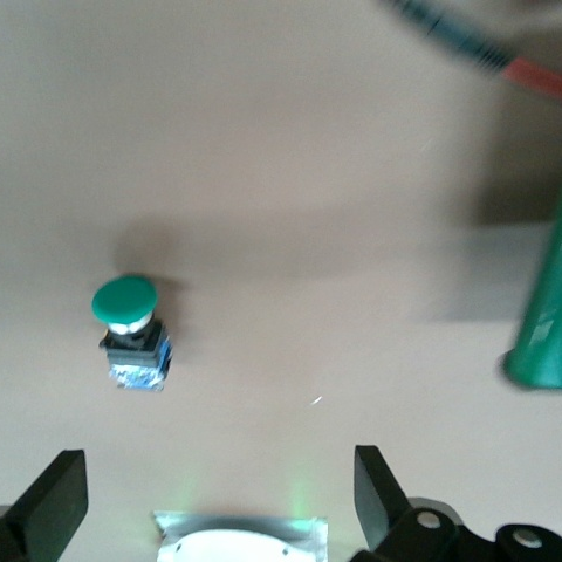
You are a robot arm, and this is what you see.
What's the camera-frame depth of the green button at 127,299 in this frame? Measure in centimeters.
From the viewpoint of this photo, the green button at 127,299 is 26.8 cm away.
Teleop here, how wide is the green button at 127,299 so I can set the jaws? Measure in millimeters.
For the green button at 127,299, the width is 37 mm.
